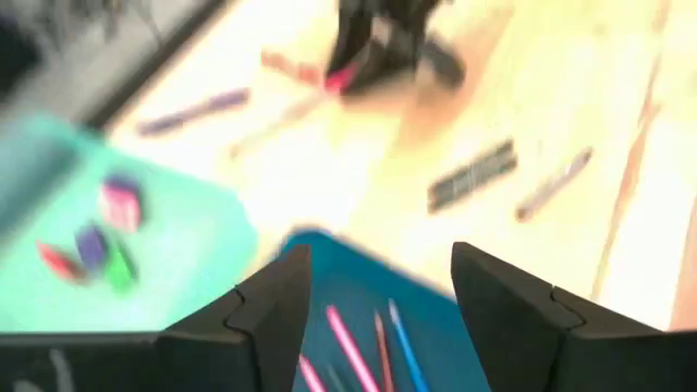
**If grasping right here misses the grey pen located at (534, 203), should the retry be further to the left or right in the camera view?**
Right

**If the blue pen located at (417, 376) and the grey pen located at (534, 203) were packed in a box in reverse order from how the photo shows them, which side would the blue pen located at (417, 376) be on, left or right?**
Right

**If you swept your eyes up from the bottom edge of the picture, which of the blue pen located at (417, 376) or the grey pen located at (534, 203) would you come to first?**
The blue pen

